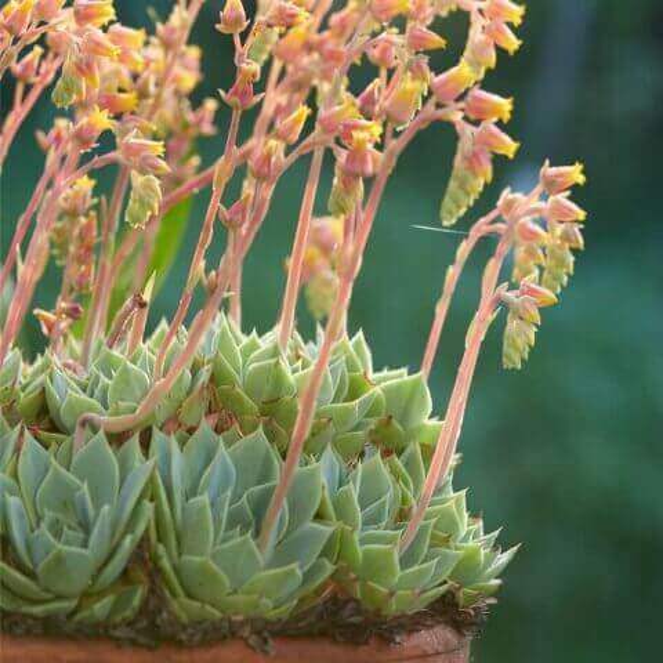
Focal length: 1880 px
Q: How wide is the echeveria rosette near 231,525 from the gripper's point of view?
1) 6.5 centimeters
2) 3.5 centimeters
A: 1) 6.5 centimeters
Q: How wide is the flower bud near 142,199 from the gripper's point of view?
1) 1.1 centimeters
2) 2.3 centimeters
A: 1) 1.1 centimeters
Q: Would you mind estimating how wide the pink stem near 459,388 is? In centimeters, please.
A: 0.5 centimeters.
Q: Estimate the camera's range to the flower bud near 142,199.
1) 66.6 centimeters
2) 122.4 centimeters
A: 1) 66.6 centimeters
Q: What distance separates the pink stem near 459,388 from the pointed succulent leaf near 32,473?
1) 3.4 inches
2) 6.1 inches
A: 2) 6.1 inches
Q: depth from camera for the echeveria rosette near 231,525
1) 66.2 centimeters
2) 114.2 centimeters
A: 1) 66.2 centimeters
